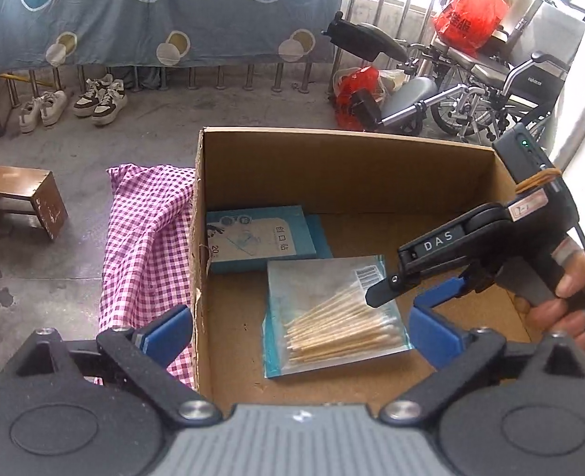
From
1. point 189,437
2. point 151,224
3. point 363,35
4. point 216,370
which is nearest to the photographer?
point 189,437

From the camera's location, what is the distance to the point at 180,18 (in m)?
1.291

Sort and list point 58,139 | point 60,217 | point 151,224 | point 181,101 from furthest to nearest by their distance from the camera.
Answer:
point 181,101 > point 58,139 > point 60,217 > point 151,224

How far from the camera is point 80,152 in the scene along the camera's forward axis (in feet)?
3.939

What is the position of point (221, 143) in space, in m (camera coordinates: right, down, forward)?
(-0.070, -0.092, 0.328)

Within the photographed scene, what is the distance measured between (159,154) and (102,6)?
0.830 m

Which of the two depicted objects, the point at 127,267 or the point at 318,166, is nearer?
the point at 127,267

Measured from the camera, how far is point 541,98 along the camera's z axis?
3.231ft

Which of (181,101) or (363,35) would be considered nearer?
(363,35)

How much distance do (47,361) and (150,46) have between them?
1.703 m

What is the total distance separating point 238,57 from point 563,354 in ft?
5.654

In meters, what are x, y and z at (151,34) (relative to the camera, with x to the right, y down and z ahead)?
(-0.662, -0.931, 1.321)

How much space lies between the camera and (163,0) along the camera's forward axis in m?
1.202

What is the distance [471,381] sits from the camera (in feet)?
0.212

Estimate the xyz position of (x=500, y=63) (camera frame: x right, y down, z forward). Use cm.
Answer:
(87.2, -72.2, 113.6)

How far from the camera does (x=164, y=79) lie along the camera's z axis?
1545 mm

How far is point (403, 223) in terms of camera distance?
43.3cm

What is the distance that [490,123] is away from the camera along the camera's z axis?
1.170m

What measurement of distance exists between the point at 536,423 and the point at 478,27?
1490 mm

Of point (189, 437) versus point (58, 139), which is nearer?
point (189, 437)

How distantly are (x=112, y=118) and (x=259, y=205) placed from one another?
1.315m

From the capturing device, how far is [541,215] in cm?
19.9

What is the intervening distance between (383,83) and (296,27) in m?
0.495
